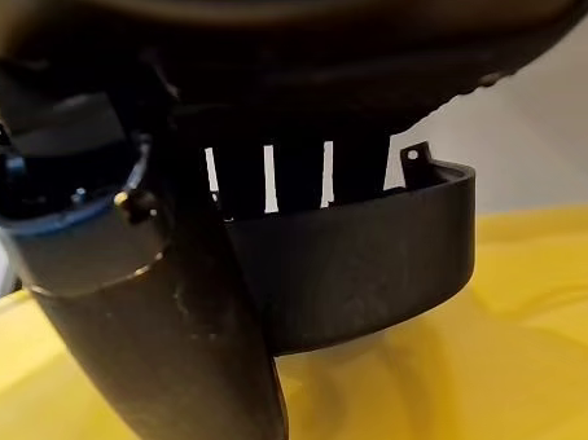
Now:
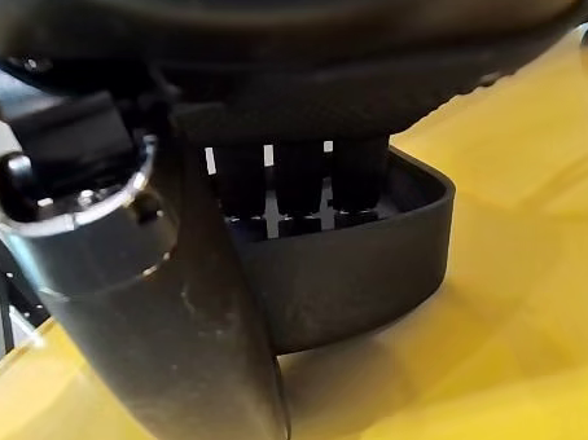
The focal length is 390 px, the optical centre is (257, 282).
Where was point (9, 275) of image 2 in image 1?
hidden
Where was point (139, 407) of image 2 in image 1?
on the gripper
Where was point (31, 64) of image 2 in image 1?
on the gripper
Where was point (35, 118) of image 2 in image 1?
on the gripper
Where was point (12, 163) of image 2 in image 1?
on the gripper
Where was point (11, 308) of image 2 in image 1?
hidden
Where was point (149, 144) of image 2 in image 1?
on the gripper
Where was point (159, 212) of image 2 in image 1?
on the gripper
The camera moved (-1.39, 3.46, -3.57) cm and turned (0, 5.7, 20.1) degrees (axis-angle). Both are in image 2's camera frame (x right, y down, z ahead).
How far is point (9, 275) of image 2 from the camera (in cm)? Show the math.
Same point in image 1: hidden, so can't triangulate
Estimated depth ≈ 58.2 cm
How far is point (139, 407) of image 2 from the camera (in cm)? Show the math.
Same point in image 1: it moves with the camera, so can't triangulate
Estimated depth ≈ 7.1 cm
